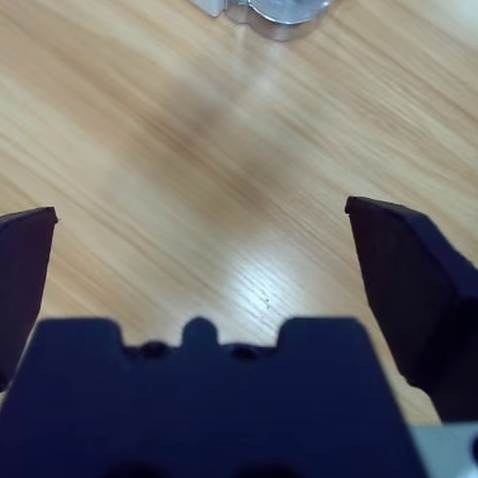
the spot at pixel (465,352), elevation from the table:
215 mm
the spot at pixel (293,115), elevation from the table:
0 mm
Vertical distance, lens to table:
295 mm
